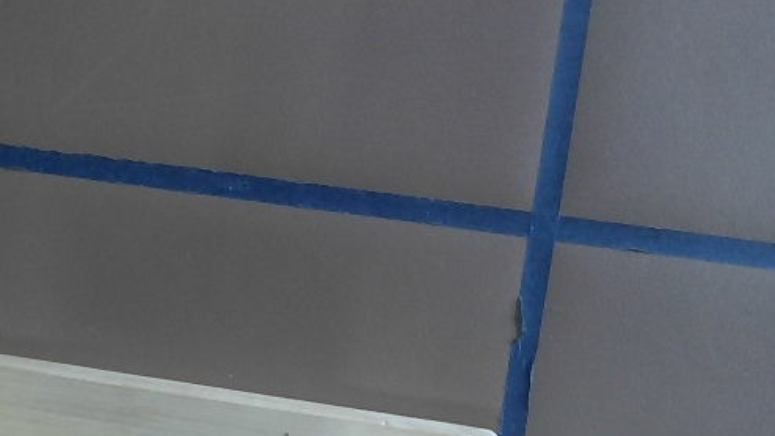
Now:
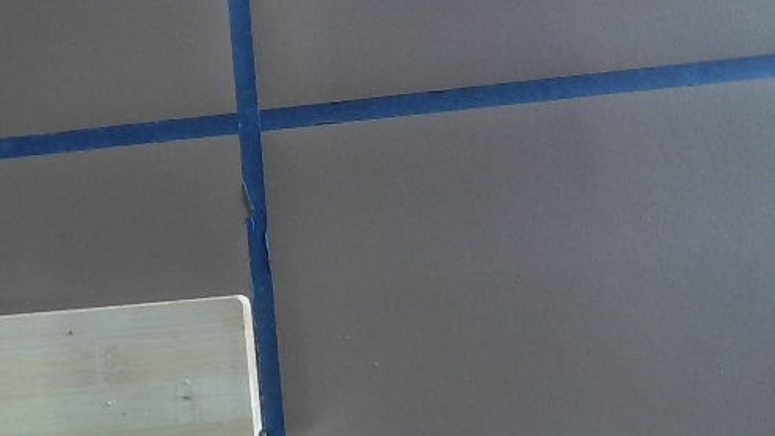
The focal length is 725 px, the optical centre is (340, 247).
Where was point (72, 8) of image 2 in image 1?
[360, 36]
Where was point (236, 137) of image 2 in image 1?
[523, 240]
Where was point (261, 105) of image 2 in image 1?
[563, 211]
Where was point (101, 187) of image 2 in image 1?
[347, 262]
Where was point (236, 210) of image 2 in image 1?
[504, 328]
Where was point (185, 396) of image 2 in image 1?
out of view
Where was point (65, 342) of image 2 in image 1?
out of view
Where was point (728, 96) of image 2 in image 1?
out of view
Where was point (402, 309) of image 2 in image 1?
out of view
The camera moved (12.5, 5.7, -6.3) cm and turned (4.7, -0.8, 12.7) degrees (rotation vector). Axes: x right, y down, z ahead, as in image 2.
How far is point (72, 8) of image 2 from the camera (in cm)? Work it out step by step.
Match in image 1: (360, 36)
Lens distortion: small
Without the rotation = (360, 36) rotated by (-4.7, 0.8, -12.7) degrees = (330, 98)
Parallax in x = 330 - 72 = 258 px
Pixels from centre = 330 - 340 = -10 px
Depth = (focal length × move right - pixels from centre × move ahead) / parallax = (725 × 12.5 - (-10) × (-6.3)) / 258 = (9062.5 - 63) / 258 = 8999.5 / 258 = 34.9 cm
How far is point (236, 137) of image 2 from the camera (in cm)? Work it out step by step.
Match in image 1: (523, 240)
Lens distortion: small
Without the rotation = (523, 240) rotated by (-4.7, 0.8, -12.7) degrees = (534, 258)
Parallax in x = 534 - 236 = 298 px
Pixels from centre = 534 - 340 = 194 px
Depth = (focal length × move right - pixels from centre × move ahead) / parallax = (725 × 12.5 - 194 × (-6.3)) / 298 = (9062.5 - (-1222.2)) / 298 = 10284.7 / 298 = 34.5 cm
